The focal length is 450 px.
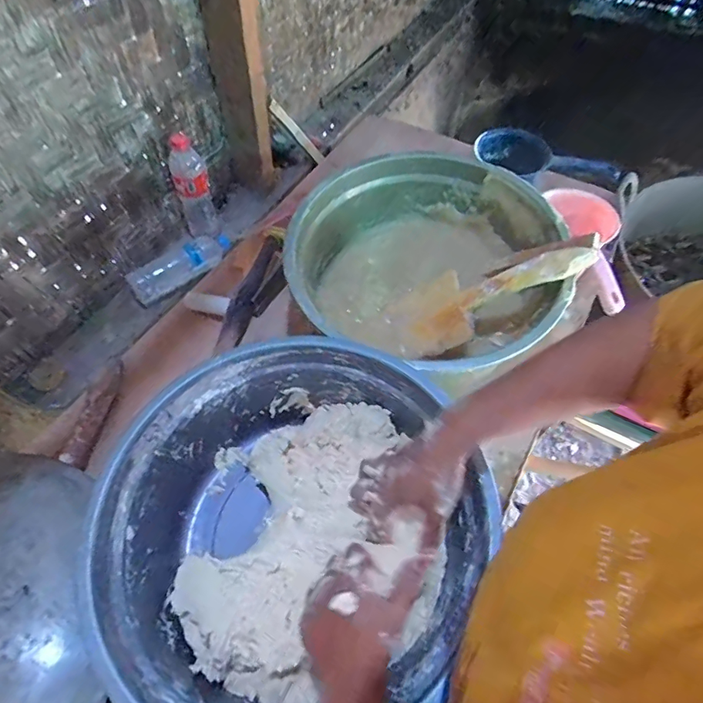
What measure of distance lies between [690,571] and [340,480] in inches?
14.72

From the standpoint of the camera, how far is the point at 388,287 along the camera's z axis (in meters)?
0.805

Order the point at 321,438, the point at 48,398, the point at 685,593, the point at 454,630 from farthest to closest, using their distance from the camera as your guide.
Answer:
the point at 48,398 > the point at 321,438 > the point at 454,630 > the point at 685,593

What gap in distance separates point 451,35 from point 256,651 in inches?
80.35

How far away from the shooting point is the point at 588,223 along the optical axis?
31.50 inches

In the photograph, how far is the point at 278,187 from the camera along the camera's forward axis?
3.738 ft

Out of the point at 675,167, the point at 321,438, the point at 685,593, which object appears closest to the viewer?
the point at 685,593

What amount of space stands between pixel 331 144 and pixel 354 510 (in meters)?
1.064

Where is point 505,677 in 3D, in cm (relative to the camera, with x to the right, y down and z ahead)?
(8.9, 18.8, 26.0)

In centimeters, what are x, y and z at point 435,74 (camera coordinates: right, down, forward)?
(31.9, -104.7, 170.9)

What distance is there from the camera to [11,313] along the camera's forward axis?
2.539ft

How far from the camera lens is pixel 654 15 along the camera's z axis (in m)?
1.476

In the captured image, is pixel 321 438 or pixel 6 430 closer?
pixel 321 438

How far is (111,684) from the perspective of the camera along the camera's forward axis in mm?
384

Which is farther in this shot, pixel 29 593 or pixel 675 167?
pixel 675 167

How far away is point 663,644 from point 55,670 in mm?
504

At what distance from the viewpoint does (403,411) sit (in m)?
0.594

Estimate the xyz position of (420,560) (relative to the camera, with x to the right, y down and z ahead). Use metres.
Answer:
(0.066, 0.201, 0.436)

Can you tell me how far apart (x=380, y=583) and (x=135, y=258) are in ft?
2.752

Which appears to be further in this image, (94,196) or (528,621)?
(94,196)

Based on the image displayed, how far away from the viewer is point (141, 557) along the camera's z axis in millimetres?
508

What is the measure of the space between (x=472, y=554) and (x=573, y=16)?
2.153 metres

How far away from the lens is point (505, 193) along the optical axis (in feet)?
2.469
